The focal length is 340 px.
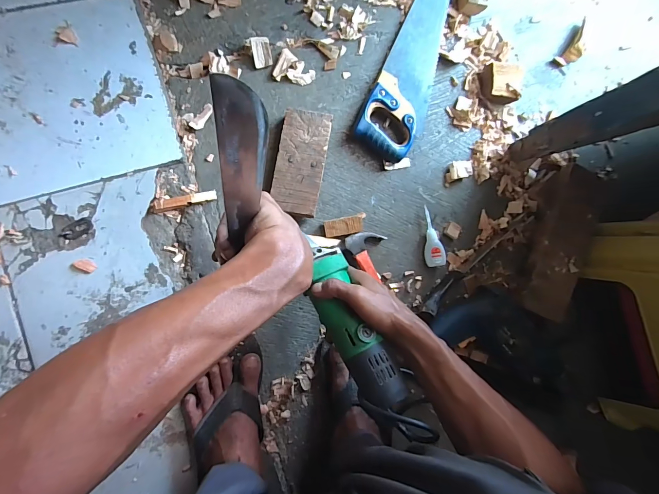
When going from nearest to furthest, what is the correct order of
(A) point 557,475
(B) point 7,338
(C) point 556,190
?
(A) point 557,475
(B) point 7,338
(C) point 556,190

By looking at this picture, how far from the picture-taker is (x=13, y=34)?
0.48 metres

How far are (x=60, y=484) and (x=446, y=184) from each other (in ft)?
2.05

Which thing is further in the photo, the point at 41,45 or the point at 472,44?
the point at 472,44

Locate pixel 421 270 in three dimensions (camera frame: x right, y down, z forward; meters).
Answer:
(0.162, 0.040, 0.613)

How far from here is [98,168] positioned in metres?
0.50

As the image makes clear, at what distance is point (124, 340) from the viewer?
0.655ft

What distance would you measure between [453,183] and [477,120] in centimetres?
12.9

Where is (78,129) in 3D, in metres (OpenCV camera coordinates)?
(-0.394, -0.184, 0.497)

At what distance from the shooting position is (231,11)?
55.9cm

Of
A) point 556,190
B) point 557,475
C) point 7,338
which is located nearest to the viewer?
point 557,475

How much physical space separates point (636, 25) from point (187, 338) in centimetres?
100.1

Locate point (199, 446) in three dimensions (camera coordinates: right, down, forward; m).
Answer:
(-0.187, 0.283, 0.484)

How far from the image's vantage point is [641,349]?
565 millimetres

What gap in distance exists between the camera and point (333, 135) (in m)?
0.59

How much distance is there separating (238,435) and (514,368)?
478 mm

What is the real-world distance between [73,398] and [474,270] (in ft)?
1.98

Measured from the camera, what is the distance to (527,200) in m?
0.64

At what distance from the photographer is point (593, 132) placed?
49.7cm

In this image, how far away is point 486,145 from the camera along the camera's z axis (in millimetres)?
634

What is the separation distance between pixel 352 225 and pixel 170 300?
0.38 metres

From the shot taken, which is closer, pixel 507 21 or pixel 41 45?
pixel 41 45

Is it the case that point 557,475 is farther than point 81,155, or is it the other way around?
point 81,155
